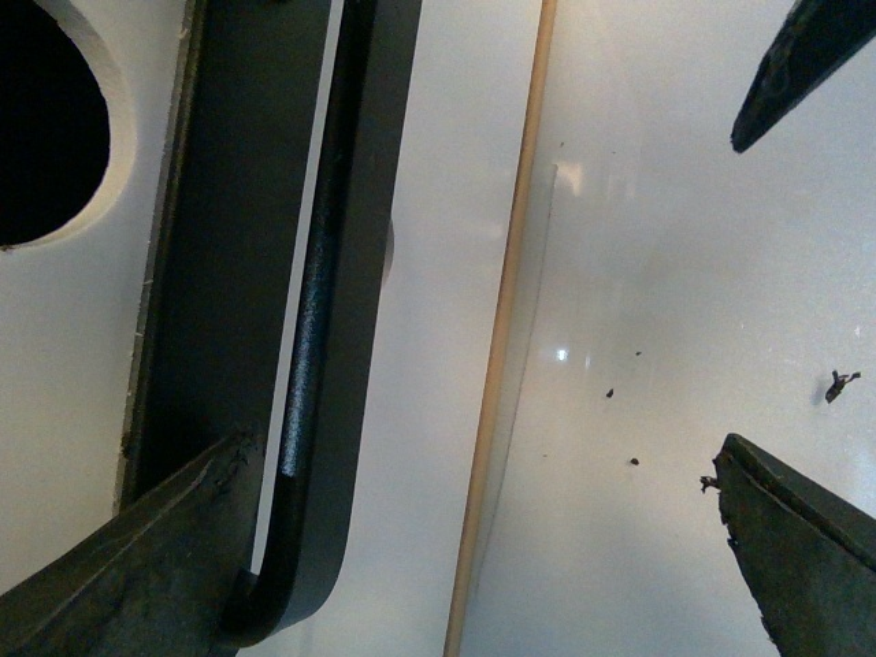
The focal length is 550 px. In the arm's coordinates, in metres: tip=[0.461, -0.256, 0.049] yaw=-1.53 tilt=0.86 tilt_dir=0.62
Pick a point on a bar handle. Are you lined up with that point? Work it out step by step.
Bar handle: pixel (308, 316)
Spot straight below the gripper: (638, 440)
Offset right in the image ≈ -0.012 m
Offset up in the image ≈ 0.021 m
Image right, in the arm's axes = (cos(yaw), sin(yaw)) = (cos(-1.53), sin(-1.53)) = (0.041, -0.999)
Image up, in the arm's axes = (-sin(yaw), cos(yaw)) = (0.999, 0.041)
Move = offset right · image right + offset up · image up = -0.012 · (0.041, -0.999) + 0.021 · (0.999, 0.041) = (0.020, 0.013) m
Target = tip + move = (0.461, -0.256) + (0.020, 0.013) = (0.481, -0.243) m
Distance to move = √(0.020² + 0.013²) = 0.024 m
Lined up (within 0.02 m)? 0.024 ≥ 0.02, so no
